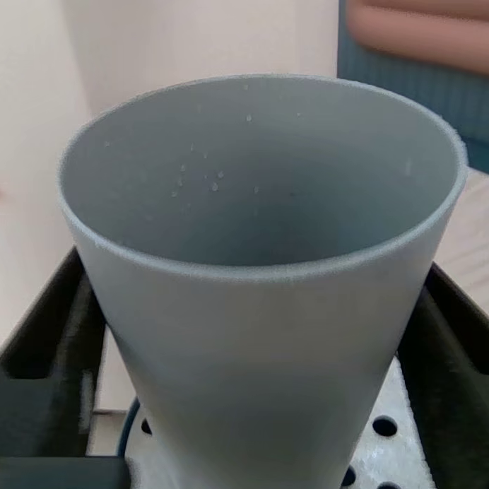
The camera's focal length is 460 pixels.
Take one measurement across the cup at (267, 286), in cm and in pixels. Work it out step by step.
Physical size ≈ 5.6 cm
Opposite edges: (92, 286), (421, 286)
Size in the image = 421 - 92 = 329 px
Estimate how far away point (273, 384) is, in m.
0.075
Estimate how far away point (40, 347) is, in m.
0.088
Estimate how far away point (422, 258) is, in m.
0.070
